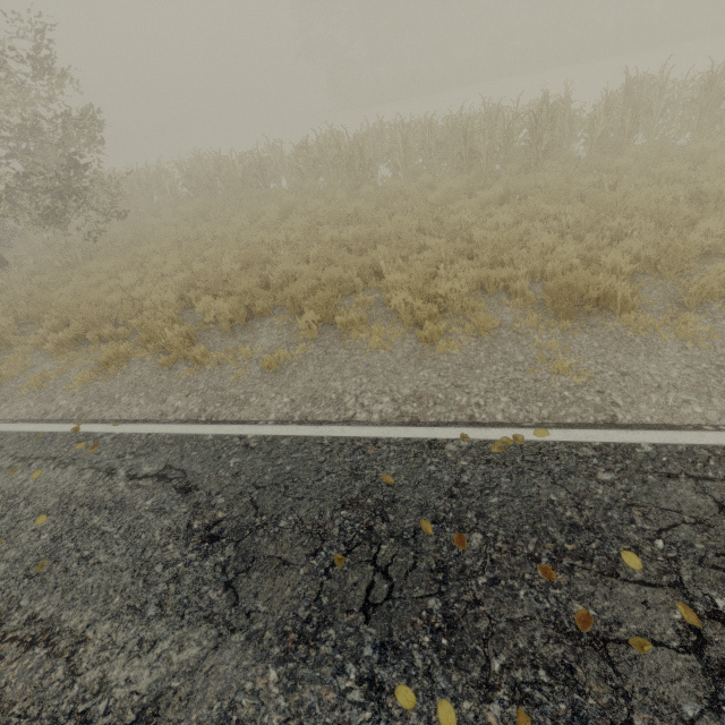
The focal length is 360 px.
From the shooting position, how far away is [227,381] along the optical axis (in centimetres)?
601

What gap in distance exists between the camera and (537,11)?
103 feet

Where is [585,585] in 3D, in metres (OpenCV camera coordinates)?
(1.70, 1.70, 2.76)

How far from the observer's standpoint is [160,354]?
665 cm

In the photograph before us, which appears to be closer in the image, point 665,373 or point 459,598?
point 459,598

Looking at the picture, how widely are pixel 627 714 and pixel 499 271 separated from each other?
17.3 feet

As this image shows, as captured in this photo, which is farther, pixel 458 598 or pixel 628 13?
pixel 628 13

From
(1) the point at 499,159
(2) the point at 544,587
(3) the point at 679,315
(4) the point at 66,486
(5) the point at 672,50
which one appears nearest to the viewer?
(2) the point at 544,587

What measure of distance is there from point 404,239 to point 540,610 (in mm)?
7306

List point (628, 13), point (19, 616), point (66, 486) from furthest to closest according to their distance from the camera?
1. point (628, 13)
2. point (66, 486)
3. point (19, 616)

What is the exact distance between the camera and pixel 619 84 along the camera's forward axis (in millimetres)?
20359

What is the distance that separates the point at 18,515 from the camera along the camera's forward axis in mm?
4426

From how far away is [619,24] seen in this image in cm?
2569

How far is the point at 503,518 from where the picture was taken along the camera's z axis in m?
3.27

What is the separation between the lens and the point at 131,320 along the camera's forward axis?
7.81m

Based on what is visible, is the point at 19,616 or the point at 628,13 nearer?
the point at 19,616

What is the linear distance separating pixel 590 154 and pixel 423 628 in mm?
12210

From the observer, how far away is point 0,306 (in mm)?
9961

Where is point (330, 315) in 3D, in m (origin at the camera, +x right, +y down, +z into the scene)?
(-0.59, -0.86, 6.65)

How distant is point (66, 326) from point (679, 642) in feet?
38.7

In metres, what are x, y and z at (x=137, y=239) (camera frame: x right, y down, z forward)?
(-8.19, -4.48, 13.20)
